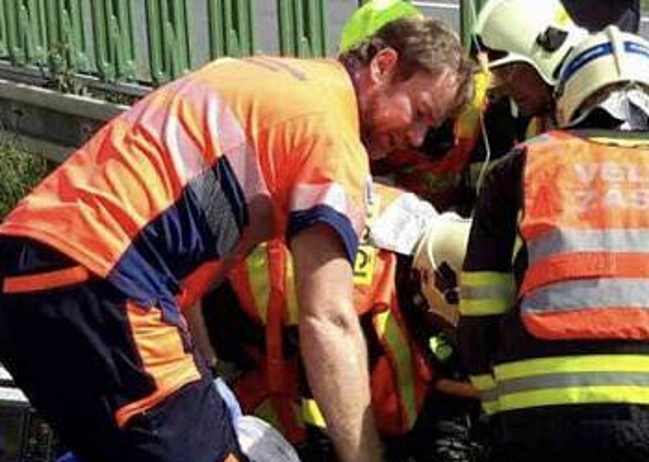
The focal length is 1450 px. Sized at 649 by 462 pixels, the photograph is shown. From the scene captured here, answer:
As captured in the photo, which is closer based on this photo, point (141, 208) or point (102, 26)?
point (141, 208)

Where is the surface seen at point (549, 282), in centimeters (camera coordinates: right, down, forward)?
(46, 11, 293)

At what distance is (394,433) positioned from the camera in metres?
4.07

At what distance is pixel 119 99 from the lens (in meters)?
8.39

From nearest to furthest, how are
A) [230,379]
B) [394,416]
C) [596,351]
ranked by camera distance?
[596,351], [394,416], [230,379]

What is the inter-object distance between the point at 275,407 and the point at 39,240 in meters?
1.33

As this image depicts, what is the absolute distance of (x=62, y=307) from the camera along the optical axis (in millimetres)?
3138

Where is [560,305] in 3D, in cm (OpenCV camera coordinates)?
(48, 15, 290)

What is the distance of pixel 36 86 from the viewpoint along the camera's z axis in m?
8.74

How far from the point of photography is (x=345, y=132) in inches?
126

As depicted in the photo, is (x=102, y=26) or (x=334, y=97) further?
(x=102, y=26)

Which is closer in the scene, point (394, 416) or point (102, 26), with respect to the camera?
point (394, 416)

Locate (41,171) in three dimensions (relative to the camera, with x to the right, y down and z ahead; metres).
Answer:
(-1.60, -0.34, 8.46)

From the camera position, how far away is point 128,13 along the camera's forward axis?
27.9 ft

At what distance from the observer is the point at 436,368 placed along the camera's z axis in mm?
4149

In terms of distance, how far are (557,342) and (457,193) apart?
2439mm

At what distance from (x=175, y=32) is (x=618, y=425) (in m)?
5.57

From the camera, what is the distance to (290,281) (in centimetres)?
407

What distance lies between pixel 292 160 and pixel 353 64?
0.36 metres

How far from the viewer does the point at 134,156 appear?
10.6ft

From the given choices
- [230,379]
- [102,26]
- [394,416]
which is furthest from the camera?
[102,26]

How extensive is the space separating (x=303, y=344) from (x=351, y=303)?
14 cm

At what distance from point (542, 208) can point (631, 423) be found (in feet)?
1.58
